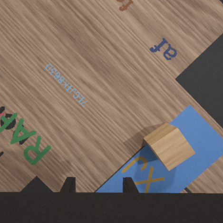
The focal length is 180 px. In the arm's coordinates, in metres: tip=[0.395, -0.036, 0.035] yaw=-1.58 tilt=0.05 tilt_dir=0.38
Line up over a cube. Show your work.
Cube: pixel (169, 145)
Going straight down, the gripper lands at: (100, 153)
Gap right in the image ≈ 0.061 m
Gap up in the image ≈ 0.017 m
Image right, in the arm's axes = (cos(yaw), sin(yaw)) = (cos(-1.58), sin(-1.58)) = (-0.009, -1.000)
Image up, in the arm's axes = (-sin(yaw), cos(yaw)) = (1.000, -0.009)
Move = gap right × image right + gap up × image up = 0.061 × (-0.009, -1.000) + 0.017 × (1.000, -0.009) = (0.016, -0.061) m
Goal = tip + move = (0.395, -0.036) + (0.016, -0.061) = (0.411, -0.097) m
Distance to move = √(0.016² + (-0.061)²) = 0.063 m
Lined up before the move (within 0.02 m)? 0.063 ≥ 0.02, so no
